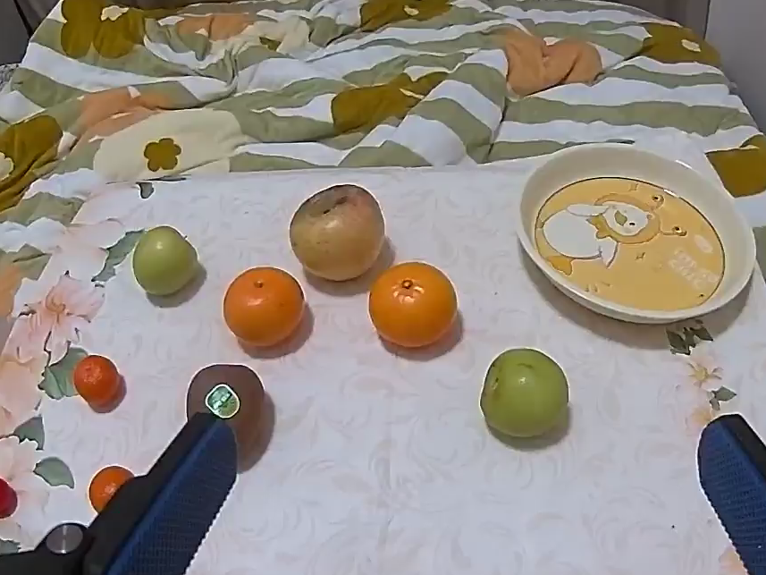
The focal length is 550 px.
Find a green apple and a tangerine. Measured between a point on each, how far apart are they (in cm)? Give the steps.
Green apple: at (525, 387), depth ≈ 30.6 cm
Tangerine: at (410, 298), depth ≈ 34.9 cm
Gap across the image ≈ 8.4 cm
Depth gap = 34.9 − 30.6 = 4.3 cm
Straight-line distance = √(gap across the image² + depth gap²) = √(8.4² + 4.3²) = 9.4 cm
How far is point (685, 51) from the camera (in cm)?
108.8
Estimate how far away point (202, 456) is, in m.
0.089
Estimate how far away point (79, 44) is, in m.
0.931
